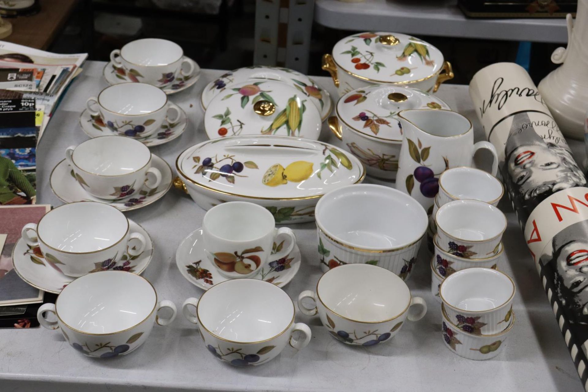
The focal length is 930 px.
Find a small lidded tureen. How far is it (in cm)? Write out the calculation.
Pixel: (386, 62)
Edges: (323, 59), (450, 65)
Size in pixels = √((450 − 323)² + (65 − 59)²) = 127 px
Actual size ≈ 20.6 cm
Distance = focal length × actual size / size in pixels = 930 × 20.6 / 127 = 150.9 cm
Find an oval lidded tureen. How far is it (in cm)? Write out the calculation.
Pixel: (265, 173)
Edges: (177, 171), (364, 174)
Size in pixels = √((364 − 177)² + (174 − 171)²) = 187 px
Actual size ≈ 26.0 cm
Distance = focal length × actual size / size in pixels = 930 × 26.0 / 187 = 129.3 cm
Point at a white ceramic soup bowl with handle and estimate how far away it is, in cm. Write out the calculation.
Pixel: (106, 313)
Edges: (39, 319), (175, 307)
Size in pixels = √((175 − 39)² + (319 − 307)²) = 137 px
Actual size ≈ 16.8 cm
Distance = focal length × actual size / size in pixels = 930 × 16.8 / 137 = 114.0 cm
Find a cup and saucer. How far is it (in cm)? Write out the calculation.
Pixel: (102, 259)
Edges: (12, 258), (148, 235)
Size in pixels = √((148 − 12)² + (258 − 235)²) = 138 px
Actual size ≈ 17.9 cm
Distance = focal length × actual size / size in pixels = 930 × 17.9 / 138 = 120.6 cm
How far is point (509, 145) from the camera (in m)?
1.369
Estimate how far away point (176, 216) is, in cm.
132.9
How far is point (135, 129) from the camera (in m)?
1.423
